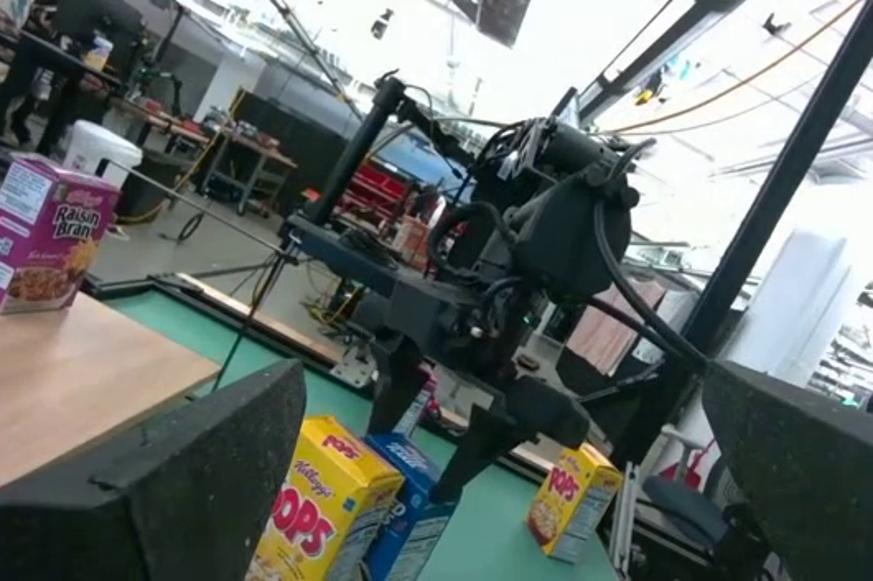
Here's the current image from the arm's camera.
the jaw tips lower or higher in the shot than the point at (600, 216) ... lower
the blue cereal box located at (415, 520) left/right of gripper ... left
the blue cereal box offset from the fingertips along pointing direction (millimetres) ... 173
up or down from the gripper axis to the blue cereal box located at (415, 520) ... down
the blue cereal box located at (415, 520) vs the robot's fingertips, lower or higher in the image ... lower
